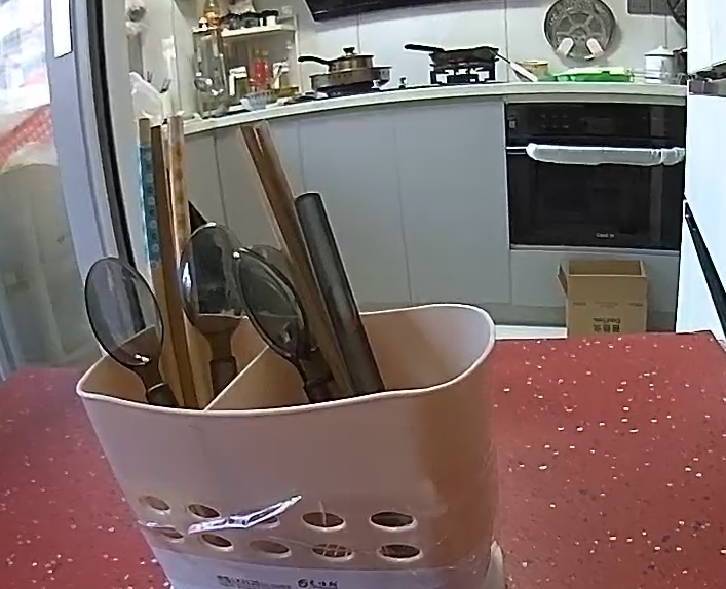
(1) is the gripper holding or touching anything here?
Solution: no gripper is visible in the photo, so nothing can be seen being held.
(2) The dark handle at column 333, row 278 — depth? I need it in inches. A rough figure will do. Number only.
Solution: 10
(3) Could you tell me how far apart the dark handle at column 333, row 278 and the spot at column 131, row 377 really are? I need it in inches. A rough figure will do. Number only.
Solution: 4
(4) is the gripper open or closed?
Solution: can't tell, no gripper in view
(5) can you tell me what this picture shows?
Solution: a pinkish-beige plastic utensil holder with chopsticks and see-through dark spoons stands on a red speckled surface, with a kitchen counter, pans, an oven and a cardboard box in the background.
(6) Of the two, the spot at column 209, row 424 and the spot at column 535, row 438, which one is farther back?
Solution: spot at column 535, row 438
